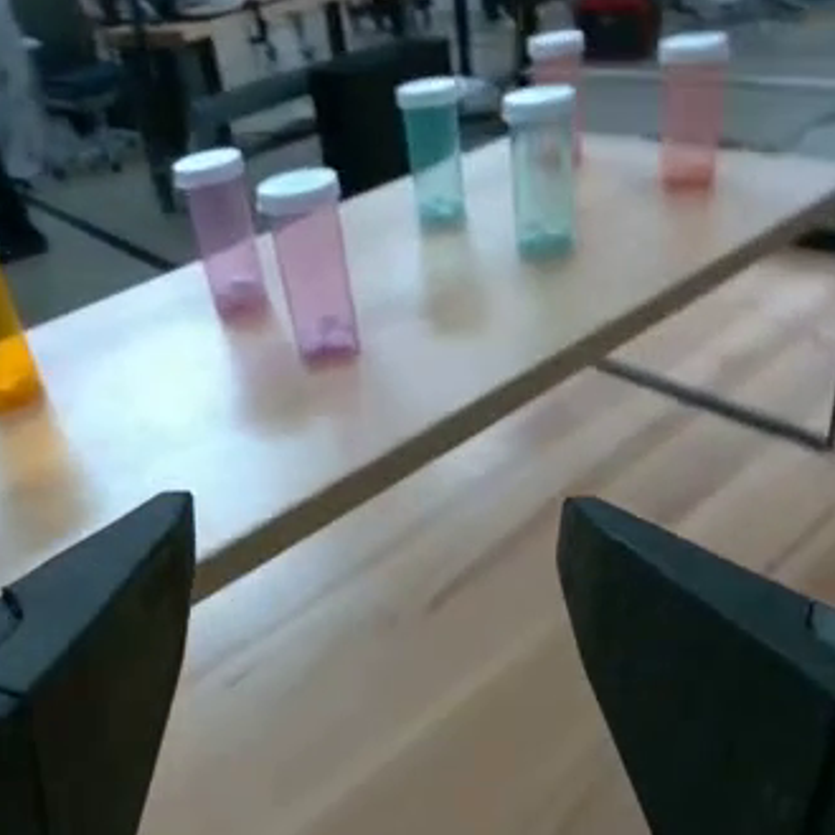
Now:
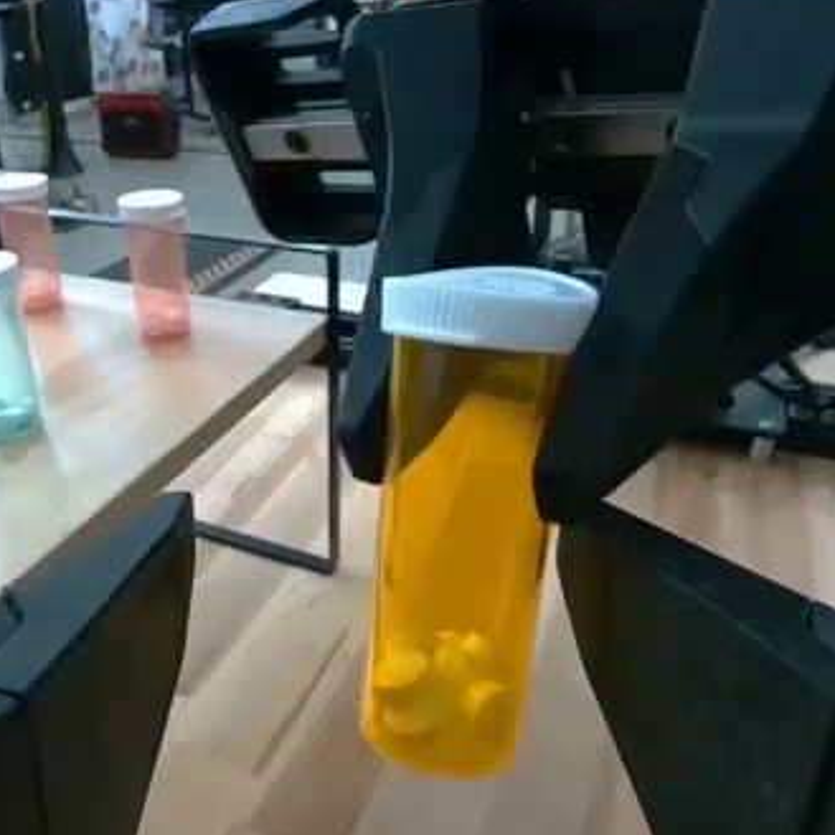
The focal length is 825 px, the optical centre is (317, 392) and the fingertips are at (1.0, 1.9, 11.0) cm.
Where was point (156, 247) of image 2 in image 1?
[694, 94]
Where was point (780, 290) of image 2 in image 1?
out of view
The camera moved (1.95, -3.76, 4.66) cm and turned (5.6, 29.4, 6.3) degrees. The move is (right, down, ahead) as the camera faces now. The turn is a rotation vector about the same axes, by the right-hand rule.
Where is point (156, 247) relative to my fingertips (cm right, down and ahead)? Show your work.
In image 1: (694, 94)
Lens distortion: small
With the camera's turn undone = (694, 94) rotated by (-5.6, -29.4, -6.3) degrees = (217, 190)
Parallax in x = 217 - 156 = 61 px
Pixels from centre = 217 - 317 = -100 px
Depth = (focal length × move right - pixels from centre × move ahead) / parallax = (825 × 1.95 - (-100) × 4.66) / 61 = (1608.75 - (-466)) / 61 = 2074.75 / 61 = 34.0 cm
Right of the camera = (x - centre x) × depth / focal length = (156 - 317) × 34.0 / 825 = -6.6 cm
Down from the camera = (y - centre y) × depth / focal length = (247 - 392) × 34.0 / 825 = -6.0 cm
Offset = (right, down, depth) - fingertips = (-6.6, -6.0, 34.0) - (1.0, 1.9, 11.0) = (-7.6, -7.9, 23.0) cm
Would the fingertips close on that exact spot? no
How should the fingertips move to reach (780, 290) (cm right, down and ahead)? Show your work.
In image 1: out of view, so can't triangulate
Estimated depth ≈ 10.8 cm
Right of the camera = (x - centre x) × depth / focal length = (780 - 317) × 10.8 / 825 = 6.1 cm
Down from the camera = (y - centre y) × depth / focal length = (290 - 392) × 10.8 / 825 = -1.3 cm
Offset = (right, down, depth) - fingertips = (6.1, -1.3, 10.8) - (1.0, 1.9, 11.0) = (5.1, -3.2, -0.2) cm
Would the fingertips close on that exact spot? no
